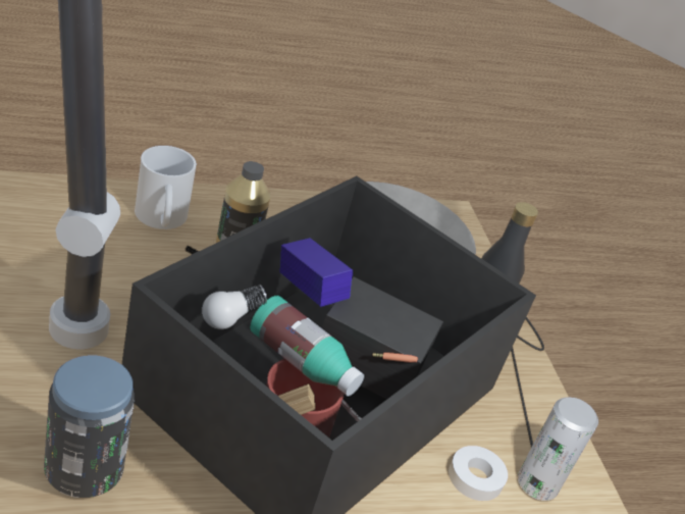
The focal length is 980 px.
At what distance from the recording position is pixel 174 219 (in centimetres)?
143.9

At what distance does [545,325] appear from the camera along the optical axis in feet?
8.799

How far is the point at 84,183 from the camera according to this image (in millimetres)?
1079

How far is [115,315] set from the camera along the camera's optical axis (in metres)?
1.278

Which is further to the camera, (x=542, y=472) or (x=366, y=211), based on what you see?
(x=366, y=211)

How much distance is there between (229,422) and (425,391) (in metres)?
0.218

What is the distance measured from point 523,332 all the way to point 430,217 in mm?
266

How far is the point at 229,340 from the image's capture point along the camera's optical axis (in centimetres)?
128.8

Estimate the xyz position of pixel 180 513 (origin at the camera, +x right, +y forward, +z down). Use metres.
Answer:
(-0.176, 1.064, 0.279)

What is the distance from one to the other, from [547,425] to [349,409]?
245 mm

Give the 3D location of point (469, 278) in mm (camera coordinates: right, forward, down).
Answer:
(165, 1284, 29)

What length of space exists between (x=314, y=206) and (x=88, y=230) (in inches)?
12.38

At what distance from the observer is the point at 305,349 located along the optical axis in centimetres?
112.5

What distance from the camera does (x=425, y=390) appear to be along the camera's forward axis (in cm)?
108.9

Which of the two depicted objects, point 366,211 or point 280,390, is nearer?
point 280,390

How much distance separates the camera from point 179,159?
1452 mm

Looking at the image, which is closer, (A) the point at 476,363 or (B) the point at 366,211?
(A) the point at 476,363
